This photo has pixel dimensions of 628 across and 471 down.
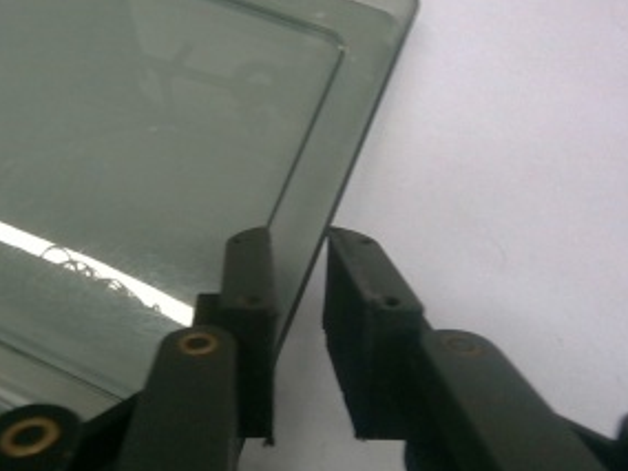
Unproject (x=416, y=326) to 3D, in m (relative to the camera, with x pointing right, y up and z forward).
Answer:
(0.015, -0.014, 0.075)

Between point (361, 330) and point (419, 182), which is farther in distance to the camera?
point (419, 182)

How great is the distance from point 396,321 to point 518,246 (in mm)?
70

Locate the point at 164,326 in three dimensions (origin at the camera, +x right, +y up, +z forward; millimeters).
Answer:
(-38, -23, 118)

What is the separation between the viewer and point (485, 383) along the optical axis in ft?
0.210

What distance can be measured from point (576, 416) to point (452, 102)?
86mm

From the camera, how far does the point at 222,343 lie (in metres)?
0.069

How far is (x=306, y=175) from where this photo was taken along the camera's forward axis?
0.131 metres

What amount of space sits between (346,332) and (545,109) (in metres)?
0.089

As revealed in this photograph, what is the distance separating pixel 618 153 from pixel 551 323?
1.88 inches

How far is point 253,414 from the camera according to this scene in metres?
0.073

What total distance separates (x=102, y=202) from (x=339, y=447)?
0.091m

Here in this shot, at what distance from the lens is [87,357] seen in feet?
0.402

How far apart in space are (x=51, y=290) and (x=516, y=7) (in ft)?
0.488

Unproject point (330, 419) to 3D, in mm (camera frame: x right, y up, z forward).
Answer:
(4, -47, 124)

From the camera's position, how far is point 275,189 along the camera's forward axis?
130mm

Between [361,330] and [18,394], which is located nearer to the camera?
[361,330]

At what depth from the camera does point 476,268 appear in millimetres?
130

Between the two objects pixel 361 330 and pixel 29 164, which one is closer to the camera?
pixel 361 330

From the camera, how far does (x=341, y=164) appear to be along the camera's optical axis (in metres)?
0.132

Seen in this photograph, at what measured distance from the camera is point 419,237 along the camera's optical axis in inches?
5.13
